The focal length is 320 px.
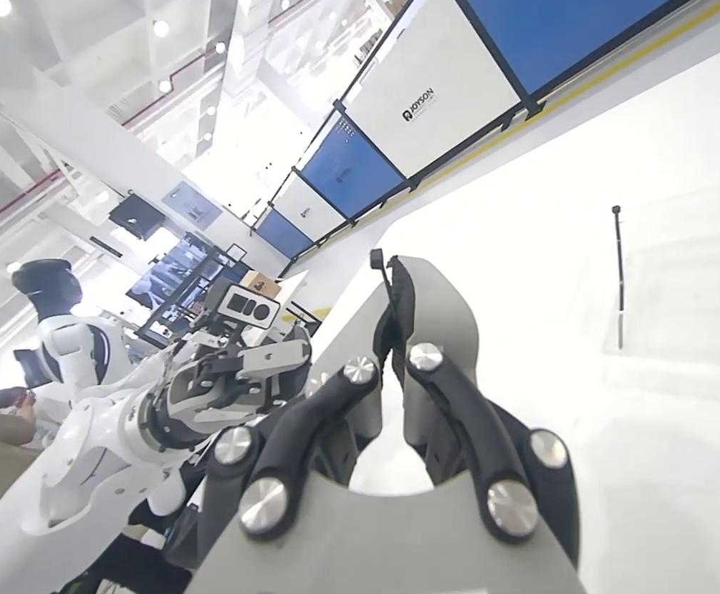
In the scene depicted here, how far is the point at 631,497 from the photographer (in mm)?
141

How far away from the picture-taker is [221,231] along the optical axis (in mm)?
4398

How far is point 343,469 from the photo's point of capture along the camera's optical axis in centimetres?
8.8

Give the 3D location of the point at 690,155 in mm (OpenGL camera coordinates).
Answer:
(273, 117, -214)

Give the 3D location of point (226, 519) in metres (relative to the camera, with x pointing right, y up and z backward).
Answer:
(-0.024, -0.042, -0.068)

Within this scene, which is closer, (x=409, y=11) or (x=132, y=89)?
(x=409, y=11)

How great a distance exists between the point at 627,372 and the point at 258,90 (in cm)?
590.3

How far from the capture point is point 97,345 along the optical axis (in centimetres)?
128.4

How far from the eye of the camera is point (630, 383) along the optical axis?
0.167 meters

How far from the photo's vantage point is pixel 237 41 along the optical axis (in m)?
4.467

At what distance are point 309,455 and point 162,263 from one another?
4.469m

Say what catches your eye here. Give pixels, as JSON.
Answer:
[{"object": "black zip tie", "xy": [382, 274]}, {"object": "clear holder", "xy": [711, 332]}]

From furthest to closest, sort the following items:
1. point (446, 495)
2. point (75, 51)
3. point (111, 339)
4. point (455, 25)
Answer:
point (75, 51)
point (455, 25)
point (111, 339)
point (446, 495)

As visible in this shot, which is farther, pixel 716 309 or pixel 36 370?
pixel 36 370

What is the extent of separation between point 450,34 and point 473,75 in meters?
0.291

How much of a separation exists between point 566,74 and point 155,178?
4.149 meters

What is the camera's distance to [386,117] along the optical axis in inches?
105.89

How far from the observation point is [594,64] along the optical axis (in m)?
1.619
